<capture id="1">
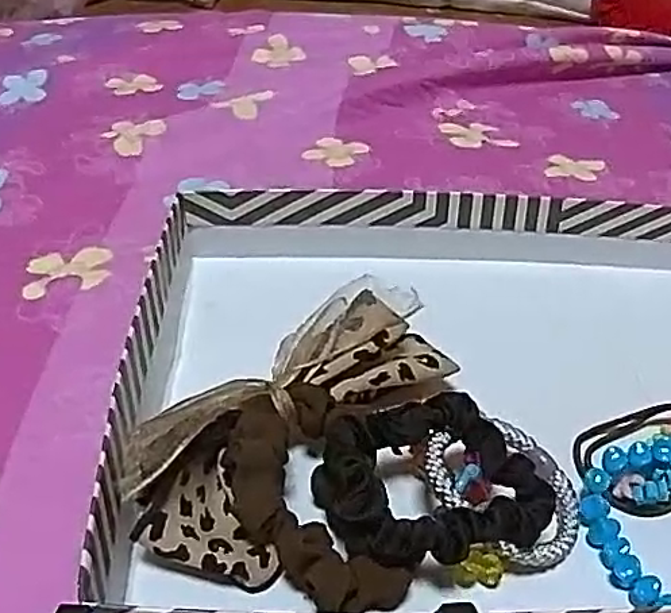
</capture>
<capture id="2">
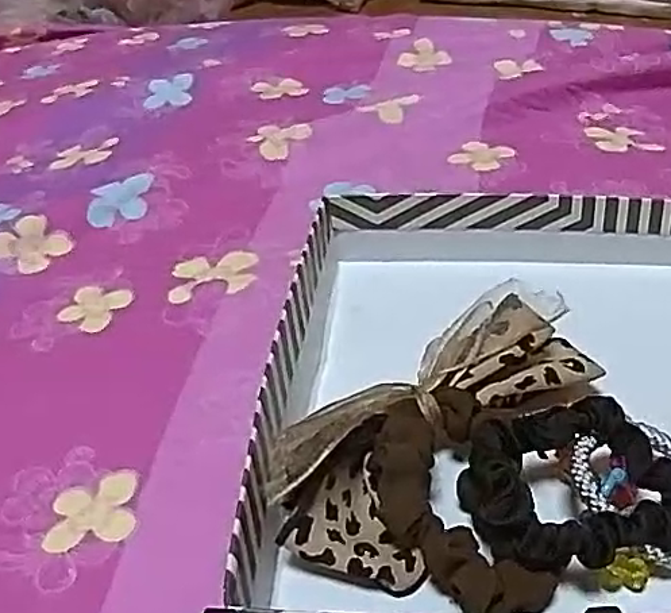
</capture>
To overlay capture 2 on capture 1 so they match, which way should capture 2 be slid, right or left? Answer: left
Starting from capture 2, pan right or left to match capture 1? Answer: right
